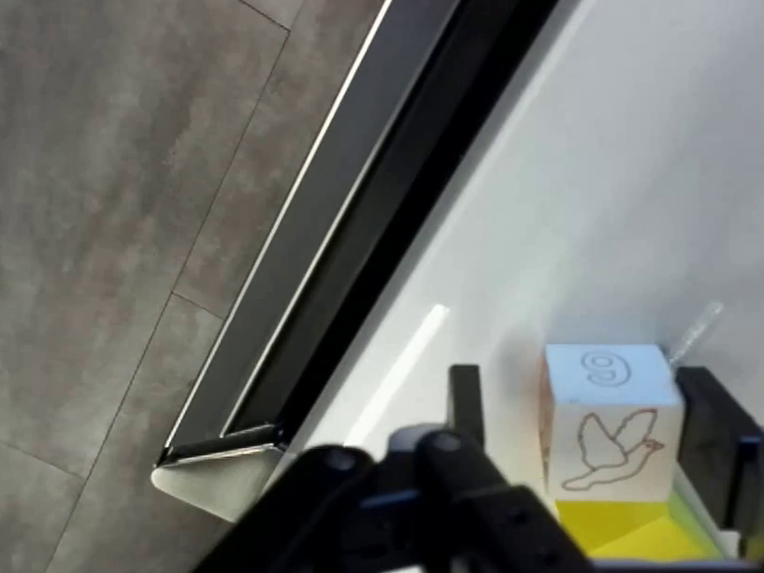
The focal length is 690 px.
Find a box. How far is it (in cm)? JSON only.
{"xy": [613, 408], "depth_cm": 15.7}
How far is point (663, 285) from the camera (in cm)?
17.4
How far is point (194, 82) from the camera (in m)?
0.98
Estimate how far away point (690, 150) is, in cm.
16.0
